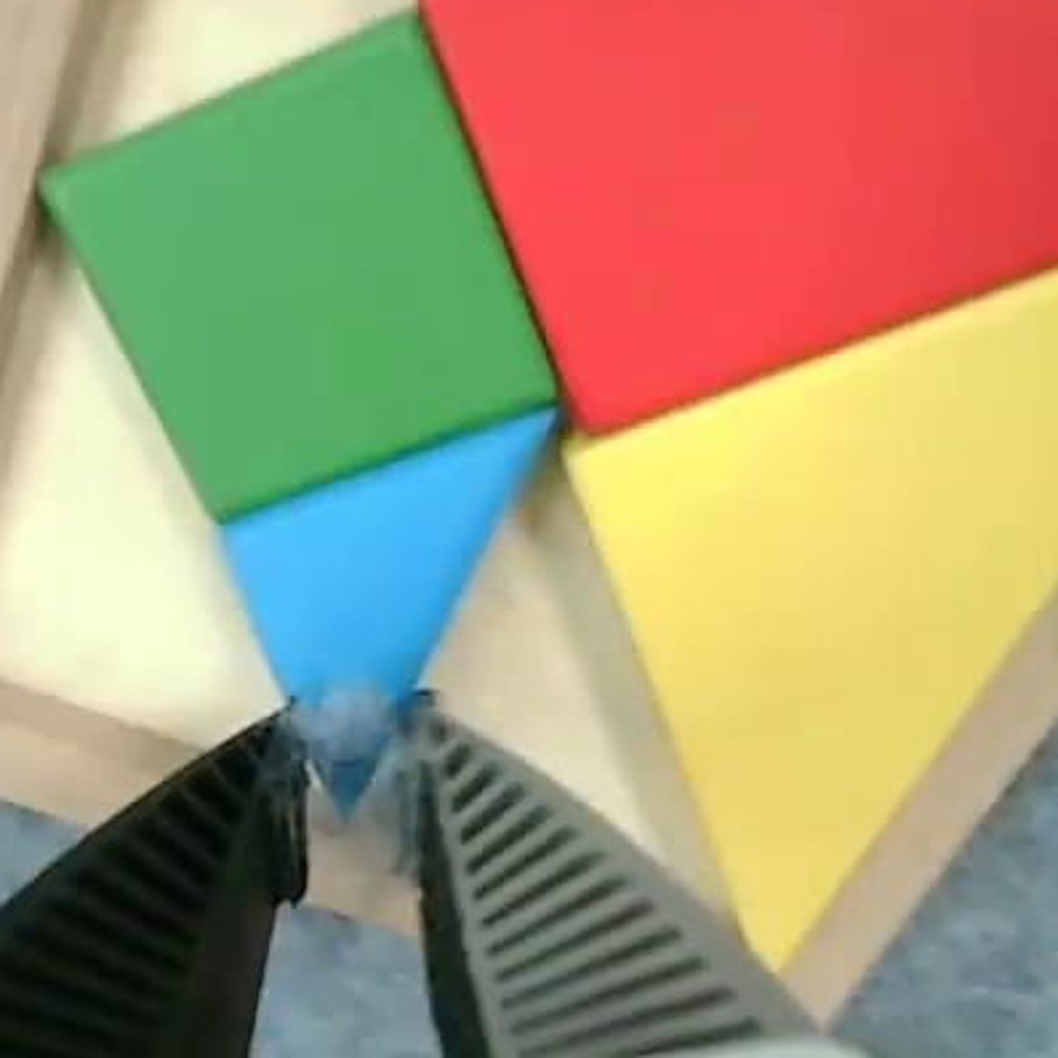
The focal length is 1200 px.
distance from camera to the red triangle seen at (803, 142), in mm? 98 mm
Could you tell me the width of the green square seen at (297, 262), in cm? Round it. 3 cm
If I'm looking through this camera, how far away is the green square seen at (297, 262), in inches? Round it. 4 in
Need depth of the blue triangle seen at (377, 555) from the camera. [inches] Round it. 4 in
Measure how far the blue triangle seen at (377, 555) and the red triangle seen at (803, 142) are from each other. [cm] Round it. 5 cm
